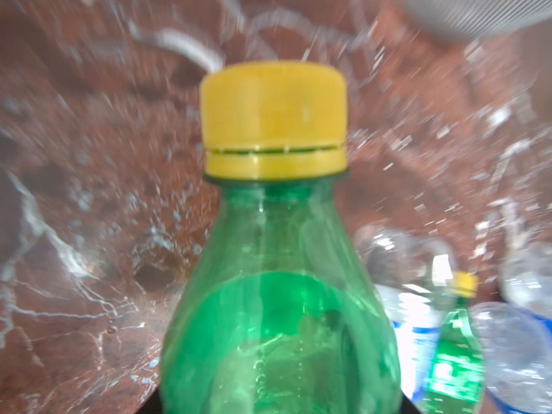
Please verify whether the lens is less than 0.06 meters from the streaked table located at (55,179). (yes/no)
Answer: no
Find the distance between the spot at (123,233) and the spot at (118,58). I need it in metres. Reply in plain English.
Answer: distance from the spot at (123,233) to the spot at (118,58) is roughly 0.083 meters
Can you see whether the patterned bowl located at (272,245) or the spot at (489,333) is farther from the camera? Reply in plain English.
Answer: I don't see the patterned bowl anywhere in the frame.
